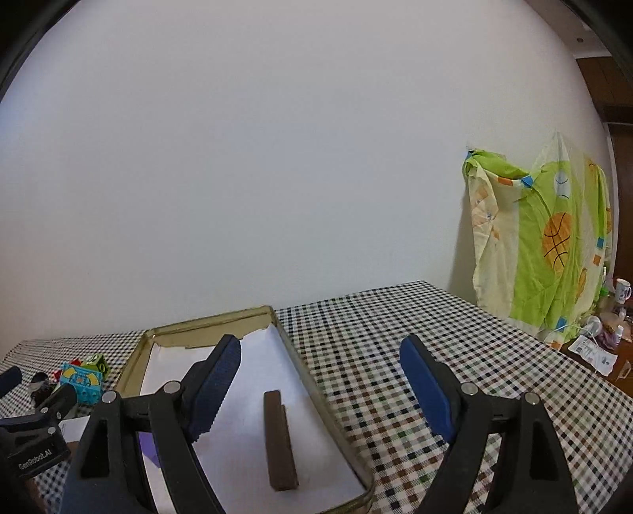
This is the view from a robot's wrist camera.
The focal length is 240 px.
depth reading for point <520, 180>: 39.2 cm
d(point <520, 289>, point <401, 443>): 49.5 cm
point-to-point distance point <374, 246>–point <140, 237>: 45.7 cm
range to point <192, 342>: 32.8 cm
point-to-point distance point <173, 285>–point <192, 342>: 14.5 cm
depth at point <401, 443>: 15.5 cm
